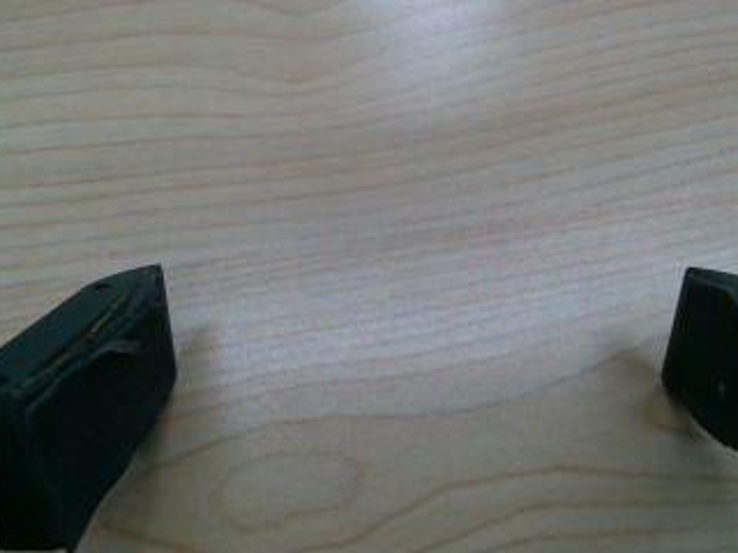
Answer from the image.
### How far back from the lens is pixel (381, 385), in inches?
Approximately 3.8in

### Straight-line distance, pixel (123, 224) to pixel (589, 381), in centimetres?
Approximately 10.4cm

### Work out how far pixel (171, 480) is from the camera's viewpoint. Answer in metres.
Approximately 0.090m

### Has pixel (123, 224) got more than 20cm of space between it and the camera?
No

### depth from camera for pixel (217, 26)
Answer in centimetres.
Approximately 13.6cm

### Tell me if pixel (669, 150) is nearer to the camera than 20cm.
Yes

